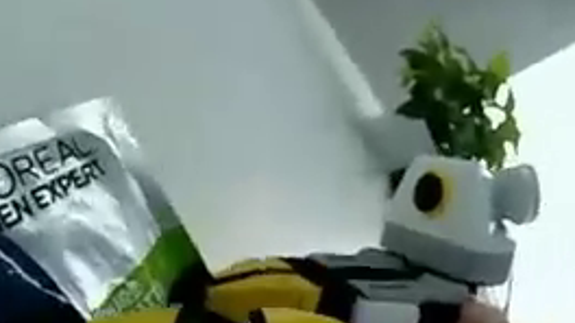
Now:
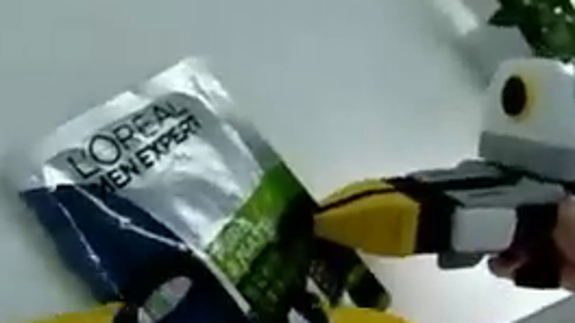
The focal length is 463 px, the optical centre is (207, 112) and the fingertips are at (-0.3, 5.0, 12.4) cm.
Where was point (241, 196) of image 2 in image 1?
[134, 258]
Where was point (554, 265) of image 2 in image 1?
out of view
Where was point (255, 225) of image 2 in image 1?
[147, 291]
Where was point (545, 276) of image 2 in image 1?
out of view
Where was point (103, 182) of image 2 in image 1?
out of view
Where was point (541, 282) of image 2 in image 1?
out of view
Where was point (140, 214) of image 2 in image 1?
[26, 261]
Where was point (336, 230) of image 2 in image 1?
[229, 306]
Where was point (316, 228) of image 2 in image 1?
[209, 301]
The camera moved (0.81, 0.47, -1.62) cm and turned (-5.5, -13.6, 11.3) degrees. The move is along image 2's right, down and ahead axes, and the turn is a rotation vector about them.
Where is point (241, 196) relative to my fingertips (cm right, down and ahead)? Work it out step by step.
Same point in image 1: (134, 258)
Lens distortion: too large to triangulate
Estimated depth ≈ 18.6 cm
Right of the camera = (x - centre x) * depth / focal length = (241 - 207) * 18.6 / 463 = 1.4 cm
Down from the camera = (y - centre y) * depth / focal length = (196 - 112) * 18.6 / 463 = 3.4 cm
From the fingertips = (right, down, depth) - fingertips = (1.4, 3.4, 18.6) - (-0.3, 5.0, 12.4) = (1.7, -1.6, 6.2) cm
Would closing now pinch that exact spot? no
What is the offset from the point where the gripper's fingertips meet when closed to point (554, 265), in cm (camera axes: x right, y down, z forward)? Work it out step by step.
Same point in image 1: out of view, so can't triangulate
Estimated depth ≈ 20.1 cm
Right of the camera ≈ 20.0 cm
Down from the camera ≈ 8.8 cm
From the fingertips = (right, down, depth) - fingertips = (20.0, 8.8, 20.1) - (-0.3, 5.0, 12.4) = (20.3, 3.8, 7.7) cm
Would closing now pinch that exact spot? no
